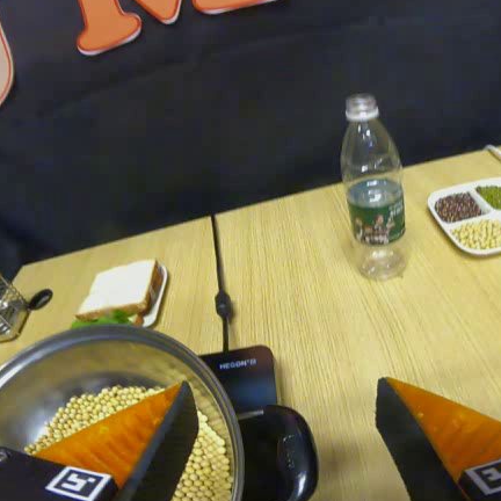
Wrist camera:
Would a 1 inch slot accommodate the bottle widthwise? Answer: no
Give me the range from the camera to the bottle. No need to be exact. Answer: 13 inches
